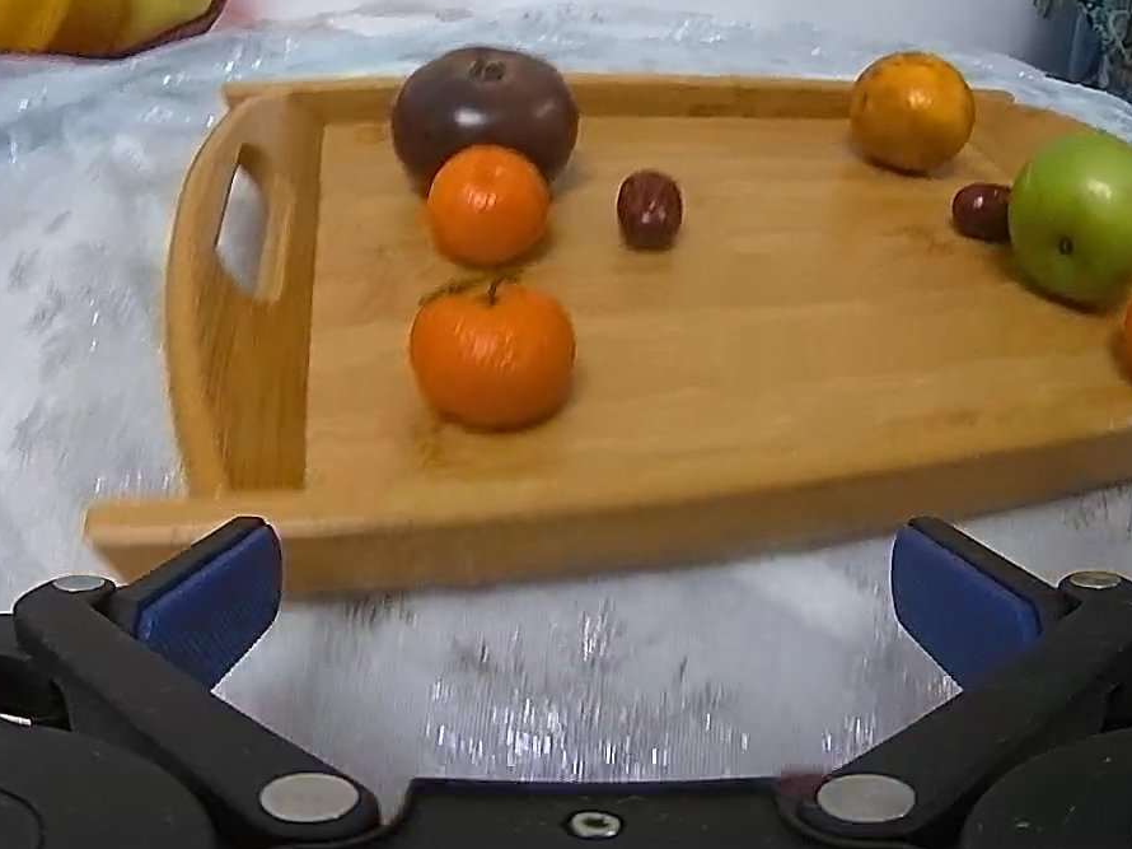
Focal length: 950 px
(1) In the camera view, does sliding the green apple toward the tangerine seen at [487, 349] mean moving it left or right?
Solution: Left.
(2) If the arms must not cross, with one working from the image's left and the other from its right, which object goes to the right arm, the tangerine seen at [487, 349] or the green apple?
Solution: The green apple.
